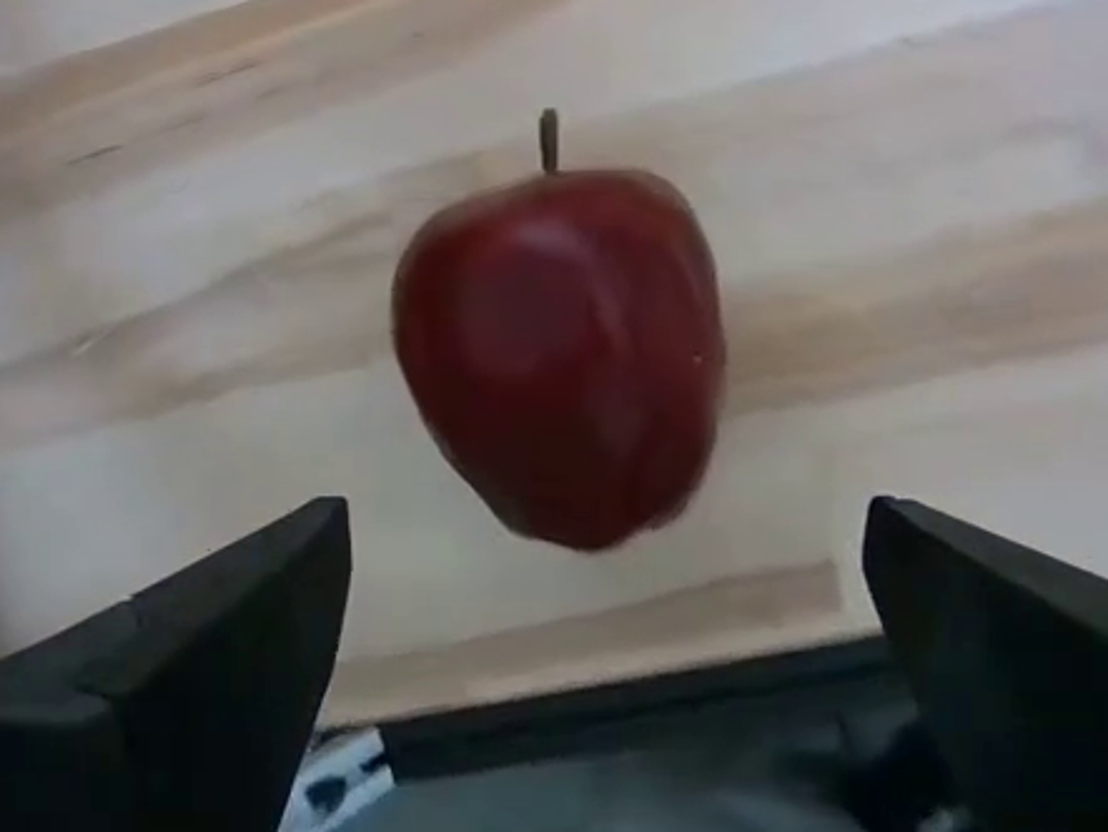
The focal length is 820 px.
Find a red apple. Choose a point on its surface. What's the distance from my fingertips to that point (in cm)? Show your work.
Where the fingertips would meet: pixel (613, 530), depth ≈ 11.0 cm
Red apple: pixel (557, 359), depth ≈ 13.9 cm
Ahead = object depth − fingertip depth = 13.9 − 11.0 = 2.9 cm
Right of the fingertips ≈ -0.7 cm
Down from the fingertips ≈ -2.4 cm
Straight-line distance = √(ahead² + right² + down²) = √(2.9² + (-0.7)² + (-2.4)²) = 3.8 cm
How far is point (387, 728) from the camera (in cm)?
22.7
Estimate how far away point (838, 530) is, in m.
0.204
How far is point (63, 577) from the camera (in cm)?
22.6
